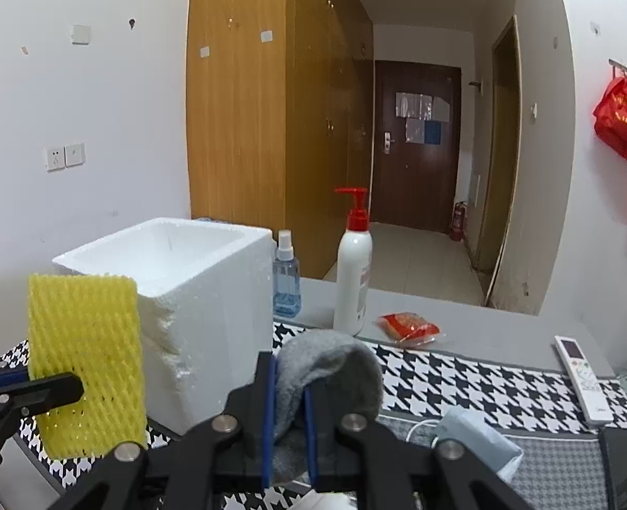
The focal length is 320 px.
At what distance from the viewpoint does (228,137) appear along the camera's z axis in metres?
1.493

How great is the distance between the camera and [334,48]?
1.897 m

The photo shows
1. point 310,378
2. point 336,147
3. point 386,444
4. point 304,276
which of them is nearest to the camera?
point 386,444

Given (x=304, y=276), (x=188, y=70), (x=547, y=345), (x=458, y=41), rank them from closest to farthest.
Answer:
1. (x=547, y=345)
2. (x=188, y=70)
3. (x=304, y=276)
4. (x=458, y=41)

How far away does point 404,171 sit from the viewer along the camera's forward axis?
3.646m

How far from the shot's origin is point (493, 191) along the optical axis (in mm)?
2379

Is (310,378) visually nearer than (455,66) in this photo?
Yes

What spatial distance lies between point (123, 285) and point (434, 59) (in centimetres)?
404.8

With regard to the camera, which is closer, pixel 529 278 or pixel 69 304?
pixel 69 304

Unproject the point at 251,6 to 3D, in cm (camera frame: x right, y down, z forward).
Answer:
(-27.3, -124.7, 120.6)

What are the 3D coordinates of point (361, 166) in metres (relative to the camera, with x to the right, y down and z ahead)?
(0.505, -0.922, 3.219)

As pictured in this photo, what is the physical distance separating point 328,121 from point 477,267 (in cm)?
182.0

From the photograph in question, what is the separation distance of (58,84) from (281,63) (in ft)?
3.195

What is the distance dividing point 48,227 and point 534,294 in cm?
208.9

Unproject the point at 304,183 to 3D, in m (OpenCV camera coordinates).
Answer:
(-0.048, -0.390, 1.718)

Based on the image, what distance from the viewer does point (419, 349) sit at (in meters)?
0.404

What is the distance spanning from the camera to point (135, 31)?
1039 mm

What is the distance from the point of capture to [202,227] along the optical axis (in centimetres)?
35.6

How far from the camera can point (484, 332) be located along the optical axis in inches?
17.35

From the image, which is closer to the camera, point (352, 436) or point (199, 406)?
point (352, 436)

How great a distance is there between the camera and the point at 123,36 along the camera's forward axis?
987 mm

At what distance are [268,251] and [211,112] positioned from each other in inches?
56.55

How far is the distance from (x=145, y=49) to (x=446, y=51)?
3324 millimetres
